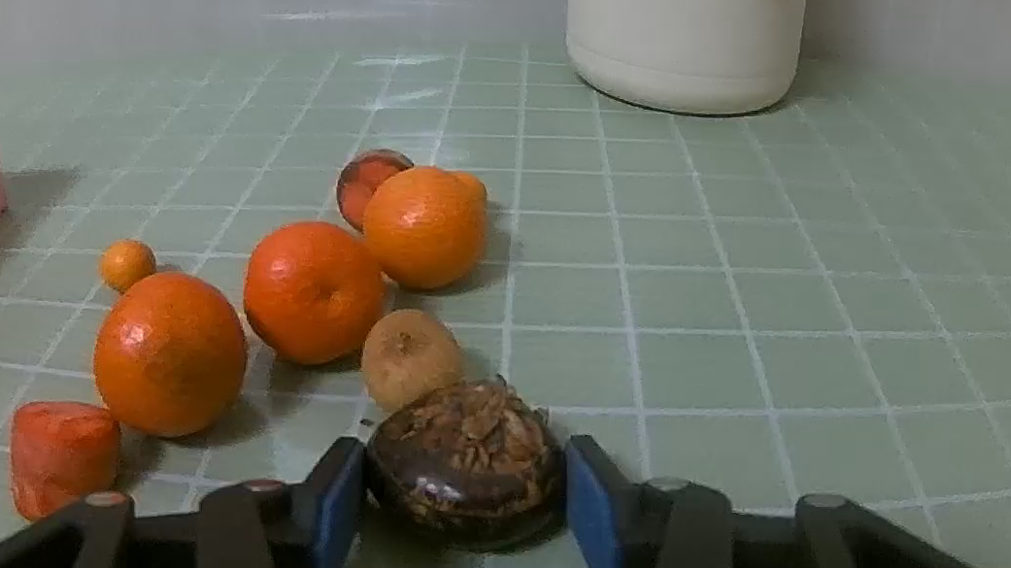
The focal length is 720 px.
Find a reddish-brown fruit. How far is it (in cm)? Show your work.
Position in the image: (367, 170)
Opposite edges: (341, 213), (391, 150)
Apparent size = √((391 − 341)² + (213 − 150)²) = 80 px
Actual size ≈ 2.8 cm
Distance = focal length × actual size / apparent size = 720 × 2.8 / 80 = 25.2 cm
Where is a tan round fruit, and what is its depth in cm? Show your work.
Position in the image: (411, 354)
Opposite edges: (363, 375), (451, 335)
Apparent size = √((451 − 363)² + (375 − 335)²) = 97 px
Actual size ≈ 2.4 cm
Distance = focal length × actual size / apparent size = 720 × 2.4 / 97 = 17.8 cm
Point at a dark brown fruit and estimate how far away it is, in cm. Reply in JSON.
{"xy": [470, 464], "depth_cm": 12.6}
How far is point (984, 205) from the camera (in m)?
0.271
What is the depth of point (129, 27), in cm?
48.6
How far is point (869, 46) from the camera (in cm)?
42.1
